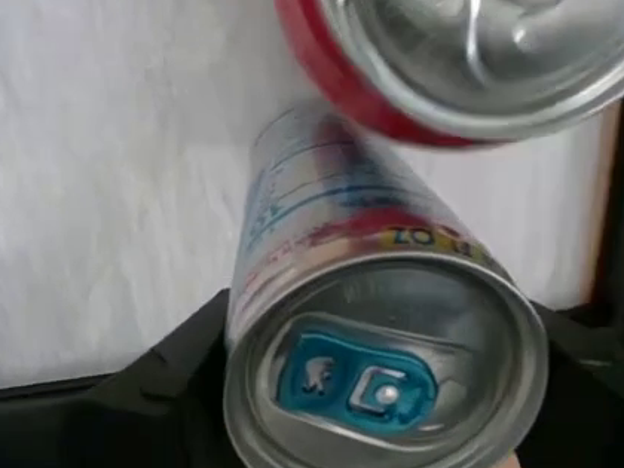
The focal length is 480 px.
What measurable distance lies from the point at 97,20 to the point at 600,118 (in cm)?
20.3

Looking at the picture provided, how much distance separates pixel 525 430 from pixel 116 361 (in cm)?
19.9

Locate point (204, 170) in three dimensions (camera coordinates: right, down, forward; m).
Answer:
(-0.043, -0.026, 0.195)

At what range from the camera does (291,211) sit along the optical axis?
0.09 meters

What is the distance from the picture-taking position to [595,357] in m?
0.07

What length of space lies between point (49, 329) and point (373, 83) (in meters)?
0.21

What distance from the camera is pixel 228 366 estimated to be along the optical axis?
0.07 meters

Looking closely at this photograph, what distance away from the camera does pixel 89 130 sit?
0.18 metres

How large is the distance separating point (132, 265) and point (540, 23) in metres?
0.19

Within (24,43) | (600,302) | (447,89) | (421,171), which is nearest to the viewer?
(447,89)

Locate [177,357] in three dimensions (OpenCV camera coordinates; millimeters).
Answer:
(-20, 19, 73)

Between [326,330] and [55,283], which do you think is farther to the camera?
[55,283]

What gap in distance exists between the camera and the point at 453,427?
0.08 meters

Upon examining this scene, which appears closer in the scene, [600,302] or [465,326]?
[465,326]

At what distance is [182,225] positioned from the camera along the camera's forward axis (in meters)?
0.20

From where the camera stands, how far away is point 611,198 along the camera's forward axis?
218 mm

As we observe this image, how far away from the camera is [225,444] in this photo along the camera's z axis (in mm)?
79

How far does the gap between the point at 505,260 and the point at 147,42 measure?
0.588 feet

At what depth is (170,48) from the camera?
0.18 metres

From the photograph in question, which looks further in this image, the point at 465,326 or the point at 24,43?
the point at 24,43

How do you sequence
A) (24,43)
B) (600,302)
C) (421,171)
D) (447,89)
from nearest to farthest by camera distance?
(447,89), (24,43), (421,171), (600,302)

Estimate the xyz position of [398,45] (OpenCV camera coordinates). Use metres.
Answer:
(0.012, -0.026, 0.067)
